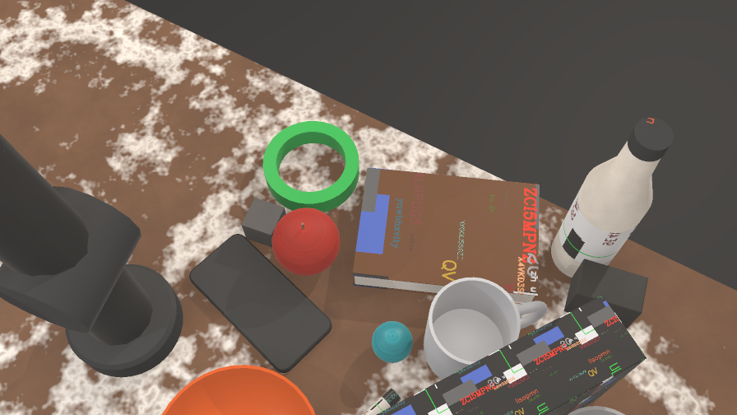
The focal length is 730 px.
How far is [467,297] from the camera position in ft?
2.337

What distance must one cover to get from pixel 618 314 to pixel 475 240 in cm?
15.5

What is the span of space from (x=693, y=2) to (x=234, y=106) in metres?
1.428

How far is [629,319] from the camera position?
70.6cm

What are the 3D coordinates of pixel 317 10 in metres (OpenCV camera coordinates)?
(-0.126, -0.493, 1.833)

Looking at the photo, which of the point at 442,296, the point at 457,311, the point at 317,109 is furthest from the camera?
the point at 317,109

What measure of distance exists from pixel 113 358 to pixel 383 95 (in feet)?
3.725

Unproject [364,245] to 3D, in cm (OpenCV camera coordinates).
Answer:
(-0.4, 3.9, 74.7)

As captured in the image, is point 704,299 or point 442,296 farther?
point 704,299

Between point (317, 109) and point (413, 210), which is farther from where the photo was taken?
point (317, 109)

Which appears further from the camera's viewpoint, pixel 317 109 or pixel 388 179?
pixel 317 109

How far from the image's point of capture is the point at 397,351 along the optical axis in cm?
69.1

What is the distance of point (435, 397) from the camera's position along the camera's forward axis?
55.6 cm

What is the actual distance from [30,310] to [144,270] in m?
0.149

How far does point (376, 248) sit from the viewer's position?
0.746 metres

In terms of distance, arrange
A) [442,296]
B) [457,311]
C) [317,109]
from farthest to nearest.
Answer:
[317,109]
[457,311]
[442,296]

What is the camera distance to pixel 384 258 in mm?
741

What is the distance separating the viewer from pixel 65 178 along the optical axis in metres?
0.819

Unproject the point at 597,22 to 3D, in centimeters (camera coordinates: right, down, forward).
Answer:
(56.4, -45.5, 180.7)

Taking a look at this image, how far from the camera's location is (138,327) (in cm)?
68.7

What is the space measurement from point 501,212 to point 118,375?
1.360 feet

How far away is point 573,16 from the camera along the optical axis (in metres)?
1.816

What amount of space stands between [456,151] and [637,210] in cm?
102.2
